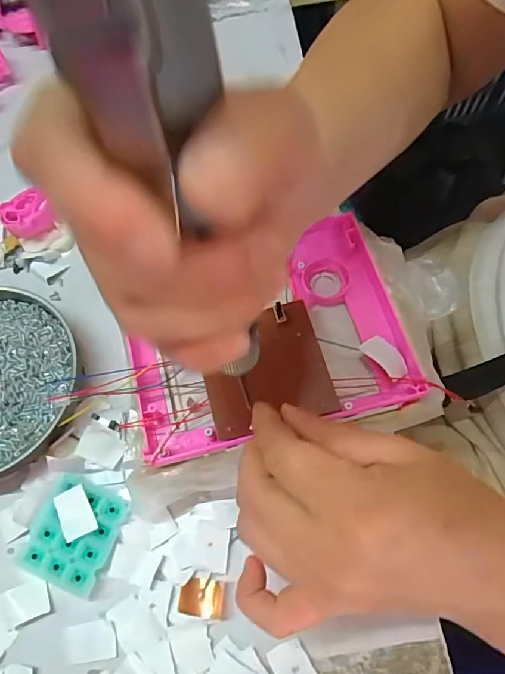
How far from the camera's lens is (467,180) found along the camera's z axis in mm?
778

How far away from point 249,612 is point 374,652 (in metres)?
0.094

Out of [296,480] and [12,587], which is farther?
[12,587]

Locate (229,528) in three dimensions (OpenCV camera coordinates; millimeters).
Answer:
(-14, 116, 266)

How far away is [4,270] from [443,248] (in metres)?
0.375

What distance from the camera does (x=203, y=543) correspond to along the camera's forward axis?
262 millimetres

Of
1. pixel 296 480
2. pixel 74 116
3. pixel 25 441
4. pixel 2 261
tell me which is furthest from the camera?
pixel 2 261

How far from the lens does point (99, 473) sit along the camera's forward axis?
28.6 centimetres

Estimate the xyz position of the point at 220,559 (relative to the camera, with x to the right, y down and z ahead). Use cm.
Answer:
(-1.9, 13.3, 26.1)

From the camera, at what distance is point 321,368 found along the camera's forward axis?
0.271 m

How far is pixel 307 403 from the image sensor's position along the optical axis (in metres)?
0.262

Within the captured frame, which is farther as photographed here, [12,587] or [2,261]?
[2,261]

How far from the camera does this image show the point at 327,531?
6.86 inches

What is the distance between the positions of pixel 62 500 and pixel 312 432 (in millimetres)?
164

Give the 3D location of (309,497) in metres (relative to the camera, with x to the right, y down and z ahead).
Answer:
(0.022, 0.065, 0.180)

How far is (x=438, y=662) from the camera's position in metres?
0.239

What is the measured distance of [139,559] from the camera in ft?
0.856

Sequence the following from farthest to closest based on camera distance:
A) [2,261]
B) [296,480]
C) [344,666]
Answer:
[2,261], [344,666], [296,480]

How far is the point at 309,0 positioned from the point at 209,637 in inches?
24.12

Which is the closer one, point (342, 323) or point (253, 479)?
point (253, 479)

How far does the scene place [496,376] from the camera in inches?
12.87

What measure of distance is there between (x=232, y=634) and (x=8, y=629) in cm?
13.0
